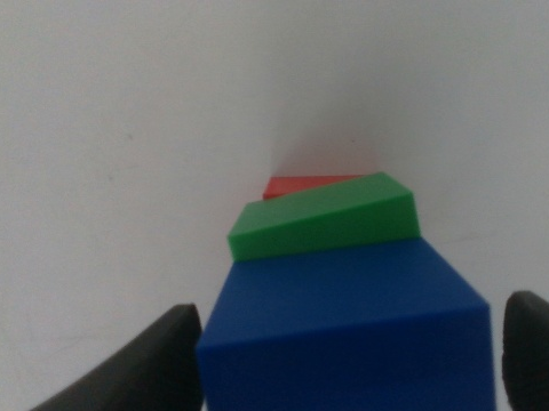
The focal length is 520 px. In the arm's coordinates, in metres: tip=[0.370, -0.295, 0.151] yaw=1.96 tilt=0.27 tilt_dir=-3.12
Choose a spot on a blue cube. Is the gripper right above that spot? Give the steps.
Blue cube: at (349, 327)
Going straight down, the gripper lands at: (365, 332)
Error right in the picture ~ -0.005 m
Error up in the picture ~ 0.009 m
Picture right, in the arm's axes = (cos(yaw), sin(yaw)) = (cos(1.96), sin(1.96)) = (-0.379, 0.925)
Picture up, in the arm's axes = (-sin(yaw), cos(yaw)) = (-0.925, -0.379)
Move = error right * picture right + error up * picture up = -0.005 * (-0.379, 0.925) + 0.009 * (-0.925, -0.379) = (-0.006, -0.008) m
Target = tip + move = (0.370, -0.295) + (-0.006, -0.008) = (0.364, -0.303) m
Length of the move = sqrt((-0.006)**2 + (-0.008)**2) = 0.010 m
Lined up (within 0.02 m)? 0.010 < 0.02, so yes
